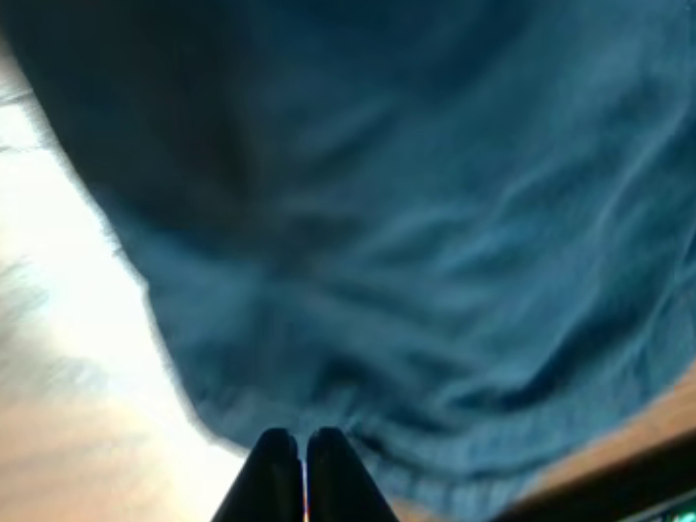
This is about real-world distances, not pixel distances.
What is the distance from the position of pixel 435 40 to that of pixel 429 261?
0.185 ft

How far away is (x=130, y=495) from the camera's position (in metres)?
0.181

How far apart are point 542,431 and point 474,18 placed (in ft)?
0.517

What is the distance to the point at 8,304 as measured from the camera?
0.131m

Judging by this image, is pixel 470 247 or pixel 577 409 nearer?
pixel 470 247

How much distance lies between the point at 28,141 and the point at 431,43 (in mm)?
82

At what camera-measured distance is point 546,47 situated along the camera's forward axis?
0.463 ft

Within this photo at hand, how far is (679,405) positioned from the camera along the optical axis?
0.274 m

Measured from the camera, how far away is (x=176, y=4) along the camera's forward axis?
0.354ft

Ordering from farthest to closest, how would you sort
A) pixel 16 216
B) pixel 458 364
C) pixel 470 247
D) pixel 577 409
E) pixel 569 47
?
pixel 577 409 > pixel 458 364 > pixel 470 247 > pixel 569 47 > pixel 16 216

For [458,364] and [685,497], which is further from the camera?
[685,497]

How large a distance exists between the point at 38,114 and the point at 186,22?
3.2cm

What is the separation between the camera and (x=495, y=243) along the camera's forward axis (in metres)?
0.169

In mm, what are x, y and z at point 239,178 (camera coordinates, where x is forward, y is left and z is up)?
(132, 23, 17)

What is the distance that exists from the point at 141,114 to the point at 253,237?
3.8 centimetres

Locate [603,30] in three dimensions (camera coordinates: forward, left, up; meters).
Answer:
(0.145, -0.057, 0.052)

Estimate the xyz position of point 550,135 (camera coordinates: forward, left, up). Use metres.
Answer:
(0.157, -0.049, 0.031)

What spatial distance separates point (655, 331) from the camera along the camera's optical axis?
0.736 ft

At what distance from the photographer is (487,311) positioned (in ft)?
0.601

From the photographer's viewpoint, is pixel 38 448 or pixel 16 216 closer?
pixel 16 216

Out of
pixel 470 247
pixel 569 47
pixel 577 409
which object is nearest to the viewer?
pixel 569 47

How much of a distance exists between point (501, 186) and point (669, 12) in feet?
0.181

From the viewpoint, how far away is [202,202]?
0.133 meters
